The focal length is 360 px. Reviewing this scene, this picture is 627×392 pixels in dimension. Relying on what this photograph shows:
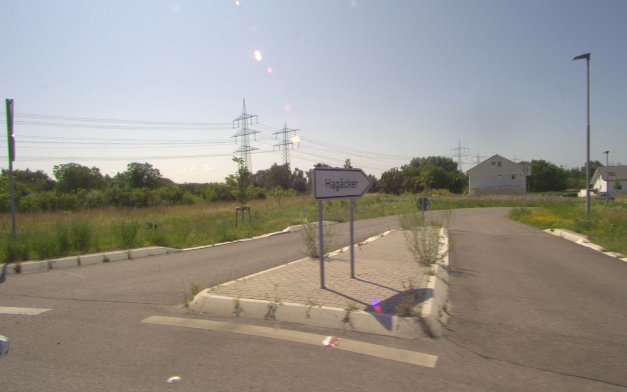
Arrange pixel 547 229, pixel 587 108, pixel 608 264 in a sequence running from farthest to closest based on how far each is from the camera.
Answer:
pixel 547 229 > pixel 587 108 > pixel 608 264

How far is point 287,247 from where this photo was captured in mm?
10346

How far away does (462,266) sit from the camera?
7398mm

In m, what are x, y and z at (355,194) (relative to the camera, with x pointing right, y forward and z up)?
(0.68, 5.77, 0.02)

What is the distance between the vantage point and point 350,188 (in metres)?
5.62

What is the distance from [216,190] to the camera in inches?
2626

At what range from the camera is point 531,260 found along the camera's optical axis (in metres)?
8.01

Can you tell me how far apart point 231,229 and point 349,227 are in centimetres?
540

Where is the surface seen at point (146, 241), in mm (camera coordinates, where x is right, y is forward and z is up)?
(-4654, 10324, -1227)

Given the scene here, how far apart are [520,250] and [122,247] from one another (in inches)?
411

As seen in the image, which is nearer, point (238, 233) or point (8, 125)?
point (8, 125)

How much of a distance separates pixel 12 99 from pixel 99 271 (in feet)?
16.0

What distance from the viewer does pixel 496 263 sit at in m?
7.69

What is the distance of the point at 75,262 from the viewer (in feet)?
27.2

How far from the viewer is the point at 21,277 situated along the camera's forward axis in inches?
275

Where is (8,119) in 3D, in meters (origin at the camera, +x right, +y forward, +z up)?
(-7.05, 8.75, 1.72)

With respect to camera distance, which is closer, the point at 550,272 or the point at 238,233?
the point at 550,272

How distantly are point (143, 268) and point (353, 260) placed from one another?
4.32m

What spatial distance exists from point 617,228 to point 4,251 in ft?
53.5

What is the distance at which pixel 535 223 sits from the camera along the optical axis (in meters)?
16.7

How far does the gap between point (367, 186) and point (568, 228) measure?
11.8 metres

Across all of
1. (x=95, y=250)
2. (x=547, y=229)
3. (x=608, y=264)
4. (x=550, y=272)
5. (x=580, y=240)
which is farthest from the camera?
(x=547, y=229)

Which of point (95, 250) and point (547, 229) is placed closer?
point (95, 250)
